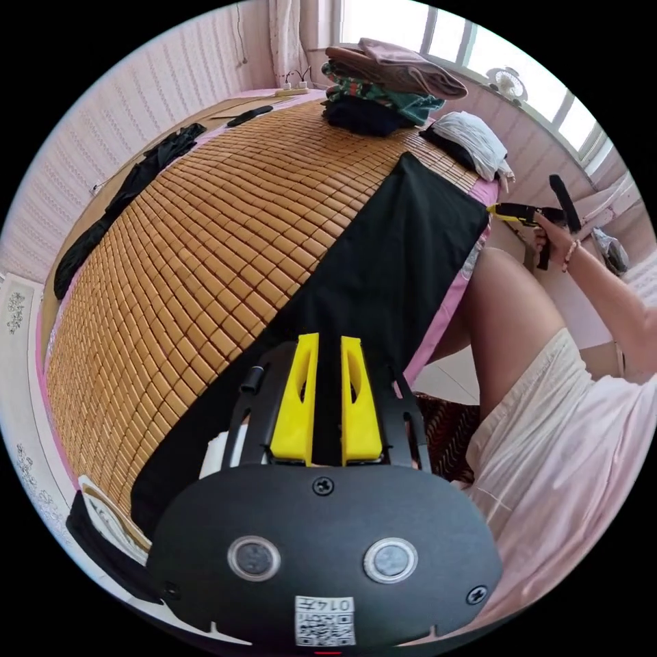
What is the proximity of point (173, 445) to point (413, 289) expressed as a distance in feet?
1.775

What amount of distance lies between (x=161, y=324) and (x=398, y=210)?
57.4 cm

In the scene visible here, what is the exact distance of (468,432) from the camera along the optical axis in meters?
0.361

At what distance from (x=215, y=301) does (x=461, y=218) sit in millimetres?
611

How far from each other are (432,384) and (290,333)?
3.072 ft

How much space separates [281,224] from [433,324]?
37.4cm

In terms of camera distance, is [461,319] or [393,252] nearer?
[393,252]

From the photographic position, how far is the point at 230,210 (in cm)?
38.0

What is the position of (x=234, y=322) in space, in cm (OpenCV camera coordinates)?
(-17.2, -2.1, 31.3)

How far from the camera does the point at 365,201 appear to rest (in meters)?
0.383

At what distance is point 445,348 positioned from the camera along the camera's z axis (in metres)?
0.605

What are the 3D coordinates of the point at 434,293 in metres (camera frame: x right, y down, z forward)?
(0.198, -0.081, 0.340)

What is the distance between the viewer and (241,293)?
32.5cm

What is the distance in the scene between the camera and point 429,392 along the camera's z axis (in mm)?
944

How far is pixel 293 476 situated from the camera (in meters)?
0.048

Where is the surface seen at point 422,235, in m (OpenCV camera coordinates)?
(0.193, -0.213, 0.357)

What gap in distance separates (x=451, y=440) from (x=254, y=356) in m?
0.509

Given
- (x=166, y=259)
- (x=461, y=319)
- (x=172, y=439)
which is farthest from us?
(x=461, y=319)

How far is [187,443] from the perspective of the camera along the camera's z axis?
0.256 metres

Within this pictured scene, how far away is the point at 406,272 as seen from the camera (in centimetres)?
33.7

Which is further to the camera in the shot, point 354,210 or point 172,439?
point 354,210

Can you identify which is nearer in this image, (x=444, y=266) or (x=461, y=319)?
(x=444, y=266)

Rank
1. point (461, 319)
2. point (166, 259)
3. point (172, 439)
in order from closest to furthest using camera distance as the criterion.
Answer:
point (172, 439) < point (166, 259) < point (461, 319)
